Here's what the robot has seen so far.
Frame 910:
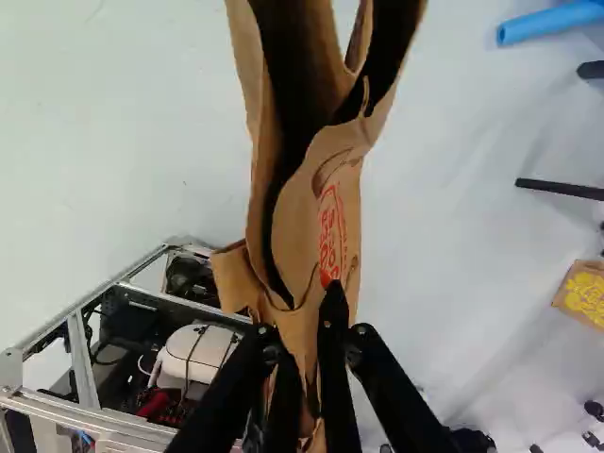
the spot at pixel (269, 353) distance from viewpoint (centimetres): 12.0
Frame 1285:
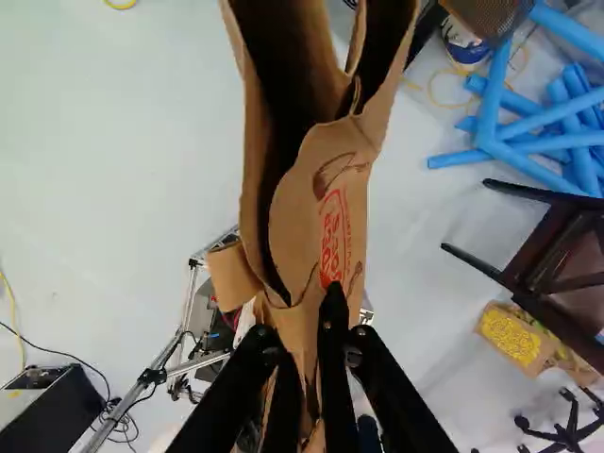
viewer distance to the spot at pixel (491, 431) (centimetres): 161.2
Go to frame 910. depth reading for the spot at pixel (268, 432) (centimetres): 8.0
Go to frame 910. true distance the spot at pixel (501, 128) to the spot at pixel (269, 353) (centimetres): 92.0
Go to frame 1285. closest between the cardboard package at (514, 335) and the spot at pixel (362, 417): cardboard package at (514, 335)
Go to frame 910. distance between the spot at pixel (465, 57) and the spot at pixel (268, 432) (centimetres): 90.2
